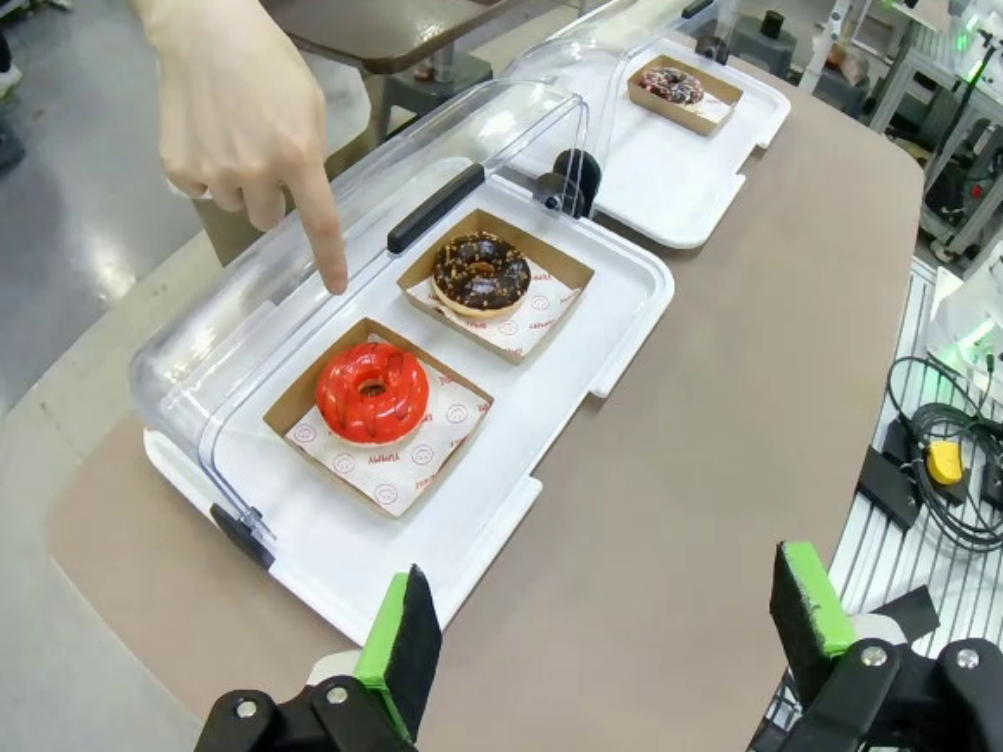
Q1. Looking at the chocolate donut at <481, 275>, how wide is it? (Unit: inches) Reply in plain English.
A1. The width across the chocolate donut at <481, 275> works out to 3.6 in.

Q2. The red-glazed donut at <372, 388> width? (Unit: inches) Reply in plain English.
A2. Width-wise, the red-glazed donut at <372, 388> comes in at 3.6 in.

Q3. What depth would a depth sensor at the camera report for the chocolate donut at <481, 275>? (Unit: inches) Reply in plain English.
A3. From the look of it, the chocolate donut at <481, 275> is 22.6 in from the camera.

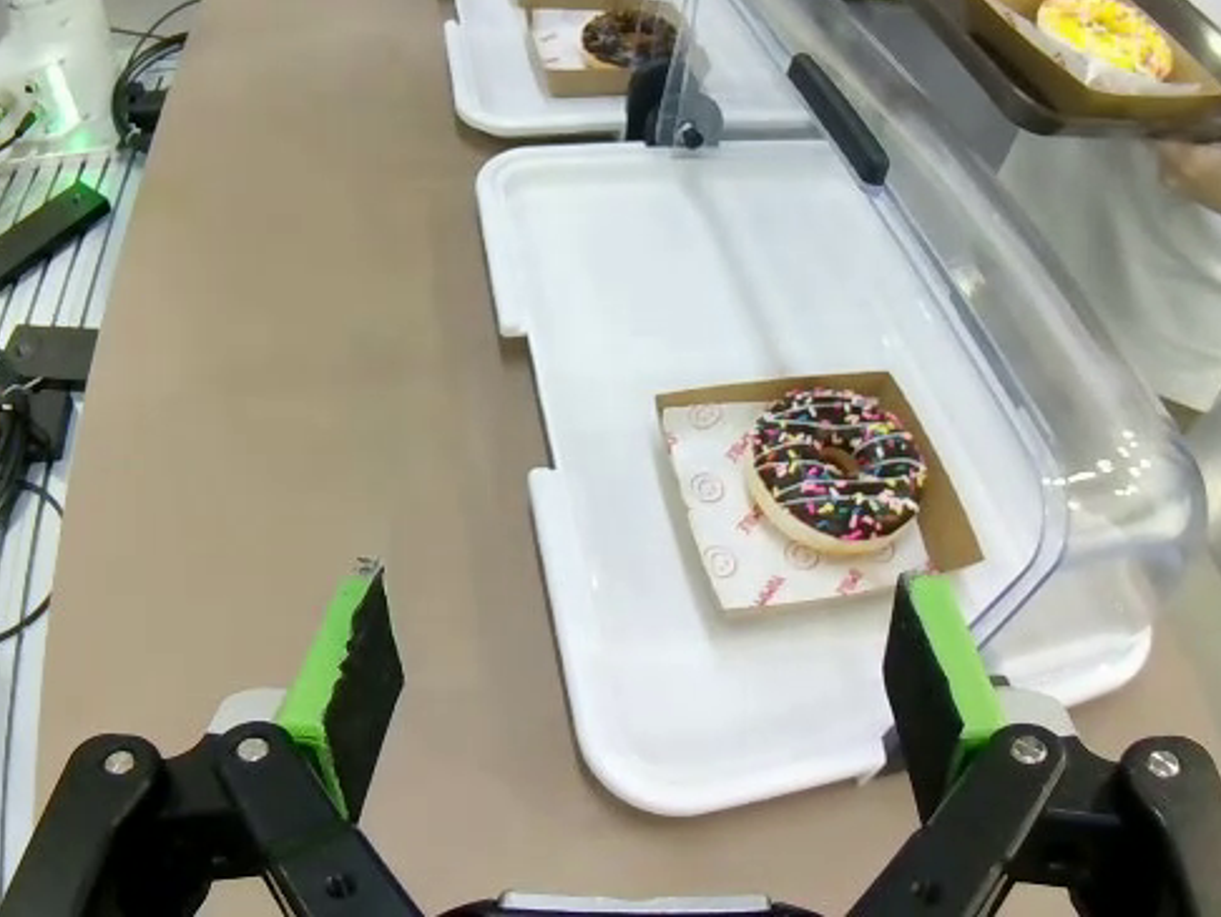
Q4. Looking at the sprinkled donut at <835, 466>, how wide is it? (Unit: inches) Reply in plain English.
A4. The width across the sprinkled donut at <835, 466> works out to 3.6 in.

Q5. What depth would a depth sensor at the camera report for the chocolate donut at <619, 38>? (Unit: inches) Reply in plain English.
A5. From the look of it, the chocolate donut at <619, 38> is 30.1 in from the camera.

